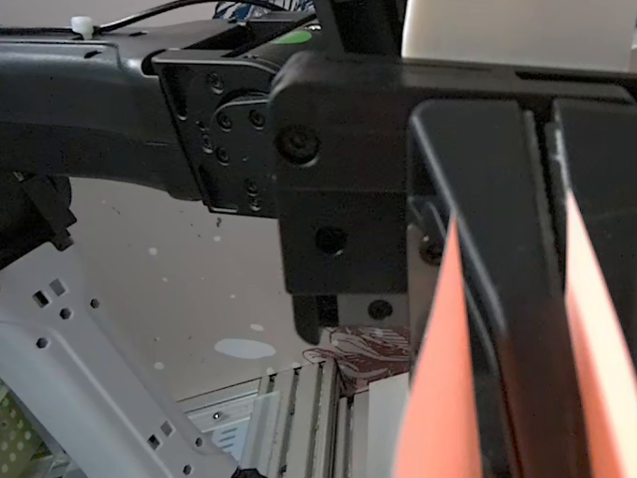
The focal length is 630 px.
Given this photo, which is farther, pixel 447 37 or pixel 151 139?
pixel 151 139

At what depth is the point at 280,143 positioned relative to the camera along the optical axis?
0.138 meters

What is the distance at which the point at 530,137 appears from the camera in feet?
0.352

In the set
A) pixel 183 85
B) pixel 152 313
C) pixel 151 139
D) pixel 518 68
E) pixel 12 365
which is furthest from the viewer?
pixel 152 313

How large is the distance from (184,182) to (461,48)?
160 mm

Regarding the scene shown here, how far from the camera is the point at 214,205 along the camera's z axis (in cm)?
27.3

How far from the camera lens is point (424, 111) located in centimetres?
11.4

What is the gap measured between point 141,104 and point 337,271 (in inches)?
5.86

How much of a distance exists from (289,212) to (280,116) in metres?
0.020

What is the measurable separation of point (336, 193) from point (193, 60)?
0.129m

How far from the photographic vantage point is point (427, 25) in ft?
0.449

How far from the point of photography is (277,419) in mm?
782

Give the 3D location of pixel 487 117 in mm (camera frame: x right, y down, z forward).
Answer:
(30, -21, 111)

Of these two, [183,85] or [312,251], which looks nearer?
[312,251]

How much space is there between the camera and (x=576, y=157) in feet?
0.338

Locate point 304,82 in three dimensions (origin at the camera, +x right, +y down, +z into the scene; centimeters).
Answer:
(-0.1, -2.8, 13.1)

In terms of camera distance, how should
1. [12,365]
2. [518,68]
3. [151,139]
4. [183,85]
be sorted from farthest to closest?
[12,365] > [151,139] > [183,85] > [518,68]

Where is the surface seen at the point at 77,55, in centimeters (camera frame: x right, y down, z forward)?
(-8.4, -6.6, 28.9)

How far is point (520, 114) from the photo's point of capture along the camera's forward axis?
0.367 ft

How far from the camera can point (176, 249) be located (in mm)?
798

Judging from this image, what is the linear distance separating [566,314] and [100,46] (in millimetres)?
249

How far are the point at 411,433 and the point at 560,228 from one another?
43 mm

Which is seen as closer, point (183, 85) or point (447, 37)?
point (447, 37)
